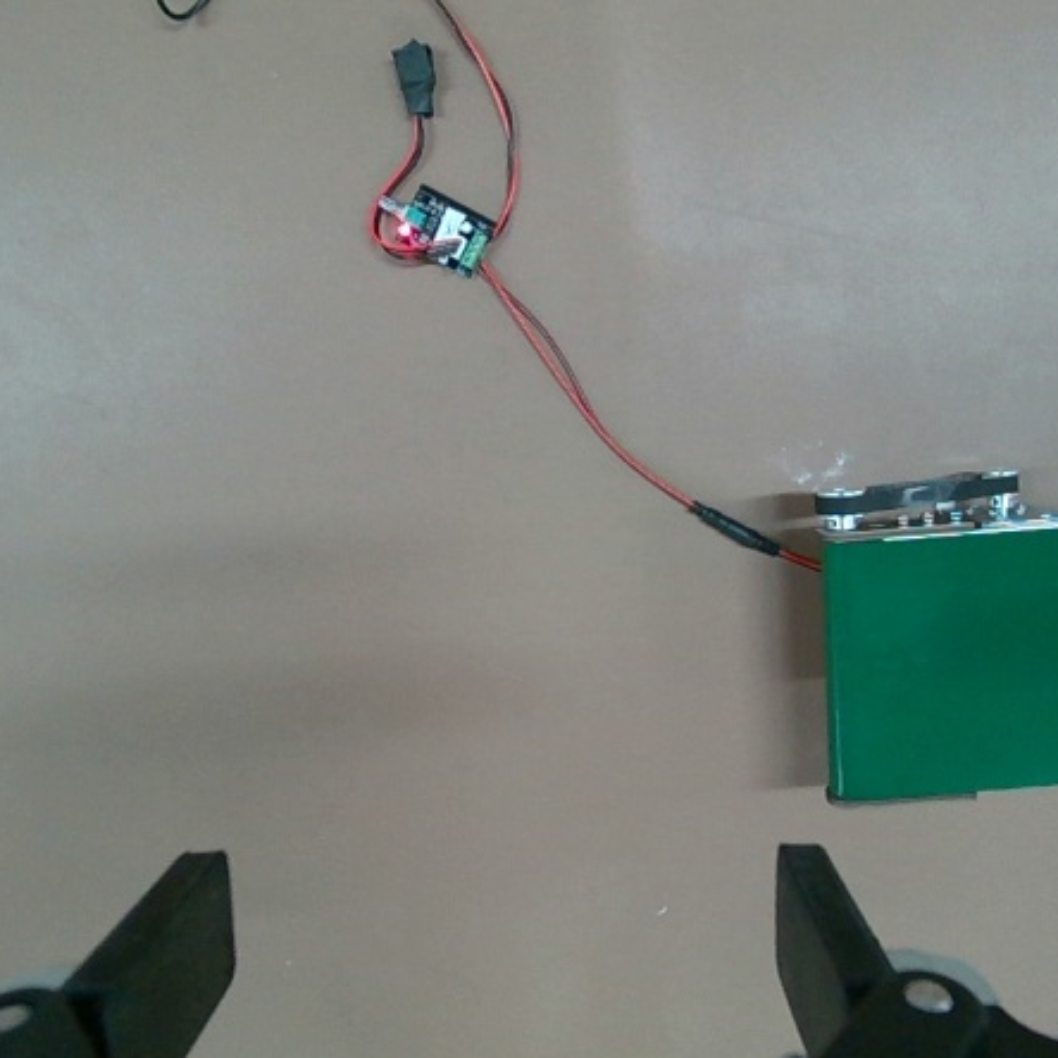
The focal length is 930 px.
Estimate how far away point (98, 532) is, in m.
0.564
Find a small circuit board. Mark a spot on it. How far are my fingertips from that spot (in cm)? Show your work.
Where the fingertips would meet: at (509, 869), depth ≈ 16.4 cm
Small circuit board: at (446, 225), depth ≈ 52.5 cm
Ahead = object depth - fingertip depth = 52.5 - 16.4 = 36.1 cm
Right of the fingertips ≈ -5.8 cm
Down from the fingertips ≈ -23.0 cm
Total distance = sqrt(ahead^2 + right^2 + down^2) = sqrt(36.1^2 + (-5.8)^2 + (-23.0)^2) = 43.2 cm
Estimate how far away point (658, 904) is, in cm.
60.3
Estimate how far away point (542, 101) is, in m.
0.524
